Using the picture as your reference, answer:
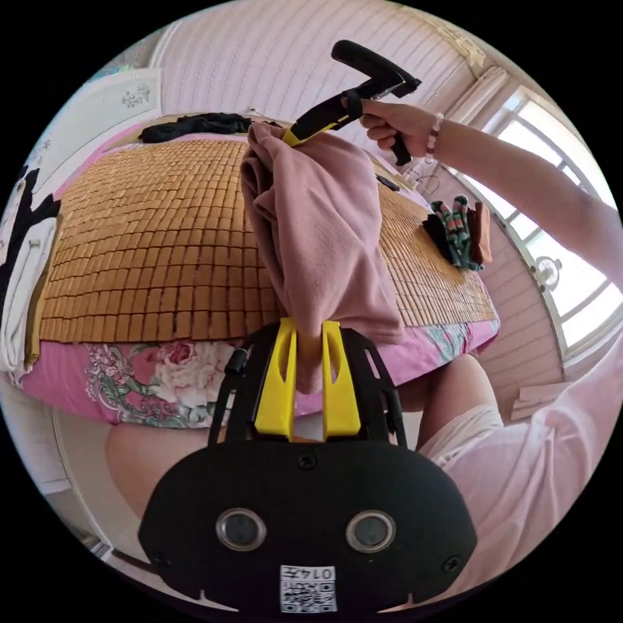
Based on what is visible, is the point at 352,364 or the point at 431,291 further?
the point at 431,291

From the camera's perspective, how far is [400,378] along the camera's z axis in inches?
11.38

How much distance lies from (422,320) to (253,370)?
373 millimetres

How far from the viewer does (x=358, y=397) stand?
72 millimetres

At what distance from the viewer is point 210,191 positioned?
0.281 meters

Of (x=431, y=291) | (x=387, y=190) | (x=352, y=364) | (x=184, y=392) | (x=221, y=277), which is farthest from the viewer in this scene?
(x=387, y=190)

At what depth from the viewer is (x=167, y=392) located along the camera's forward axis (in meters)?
0.149

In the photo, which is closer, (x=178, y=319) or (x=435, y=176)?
(x=178, y=319)

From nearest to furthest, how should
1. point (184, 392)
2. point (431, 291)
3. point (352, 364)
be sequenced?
point (352, 364)
point (184, 392)
point (431, 291)

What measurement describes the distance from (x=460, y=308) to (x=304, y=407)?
0.548 m

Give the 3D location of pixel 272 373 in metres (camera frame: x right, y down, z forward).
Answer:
(-0.020, 0.025, 0.081)

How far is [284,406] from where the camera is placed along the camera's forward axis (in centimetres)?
6.8

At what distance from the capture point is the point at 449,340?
37.1cm

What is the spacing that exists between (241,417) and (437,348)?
0.407 metres

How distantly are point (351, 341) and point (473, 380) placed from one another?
404 mm

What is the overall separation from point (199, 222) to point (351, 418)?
0.334 m

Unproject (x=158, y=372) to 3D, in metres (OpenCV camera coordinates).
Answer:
(-0.172, 0.059, 0.150)

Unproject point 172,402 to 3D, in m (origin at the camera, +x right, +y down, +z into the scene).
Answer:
(-0.156, 0.092, 0.150)

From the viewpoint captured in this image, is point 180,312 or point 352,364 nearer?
point 352,364

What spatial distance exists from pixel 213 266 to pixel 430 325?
42.7 cm

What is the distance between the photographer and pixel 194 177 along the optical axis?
284 mm

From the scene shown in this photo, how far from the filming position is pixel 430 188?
1.238 m

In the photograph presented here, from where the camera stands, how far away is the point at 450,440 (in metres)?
0.203
